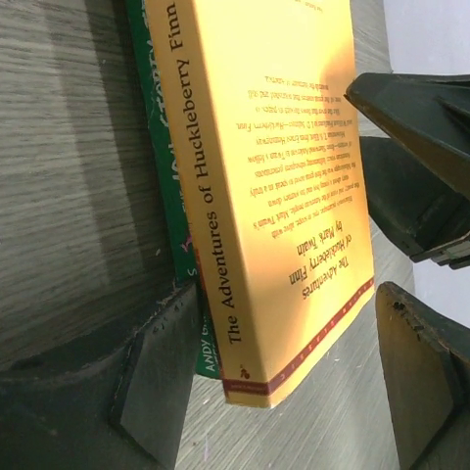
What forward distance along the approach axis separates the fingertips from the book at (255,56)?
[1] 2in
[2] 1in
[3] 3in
[1] 2in
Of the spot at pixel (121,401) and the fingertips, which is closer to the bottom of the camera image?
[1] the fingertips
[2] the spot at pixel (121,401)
[2] the spot at pixel (121,401)
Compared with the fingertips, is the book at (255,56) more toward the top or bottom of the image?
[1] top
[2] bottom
[1] top
